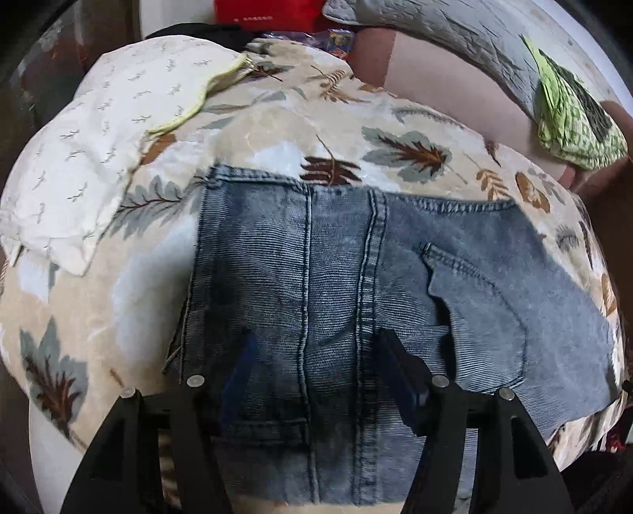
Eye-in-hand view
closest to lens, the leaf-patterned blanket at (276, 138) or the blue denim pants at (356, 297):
the blue denim pants
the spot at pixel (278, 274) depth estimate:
5 inches
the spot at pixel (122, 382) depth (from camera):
4 inches
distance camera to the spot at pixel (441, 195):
9 inches
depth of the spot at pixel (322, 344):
5 inches
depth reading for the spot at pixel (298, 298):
5 inches
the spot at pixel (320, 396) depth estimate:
4 inches
